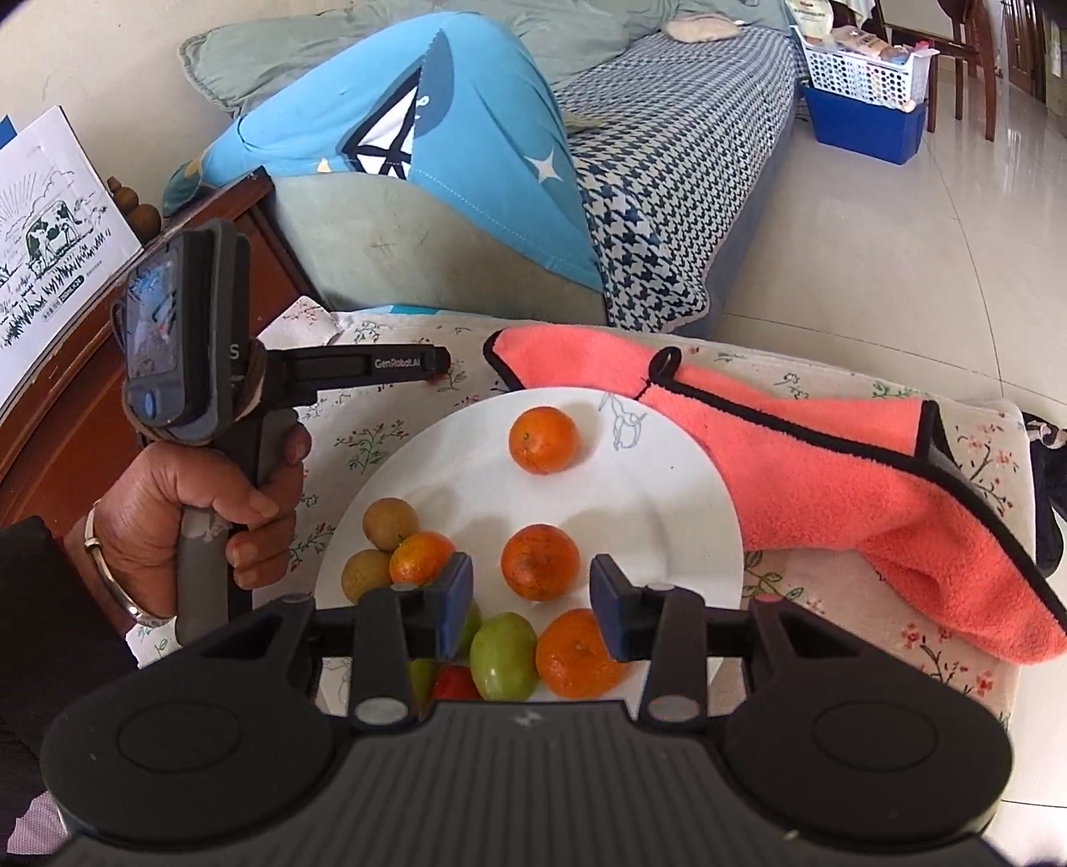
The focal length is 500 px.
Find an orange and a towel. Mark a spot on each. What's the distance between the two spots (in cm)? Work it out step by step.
Orange: at (539, 561), depth ≈ 19.0 cm
Towel: at (865, 477), depth ≈ 14.9 cm
Gap in the image plane ≈ 12.2 cm
Depth gap = 19.0 - 14.9 = 4.1 cm
Total distance = sqrt(gap in the image plane^2 + depth gap^2) = sqrt(12.2^2 + 4.1^2) = 12.9 cm
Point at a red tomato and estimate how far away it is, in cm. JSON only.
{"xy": [453, 684], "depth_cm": 17.4}
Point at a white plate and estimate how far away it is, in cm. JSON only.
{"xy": [642, 498], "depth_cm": 21.2}
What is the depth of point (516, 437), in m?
0.23
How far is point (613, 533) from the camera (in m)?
0.21
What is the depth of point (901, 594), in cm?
15.6
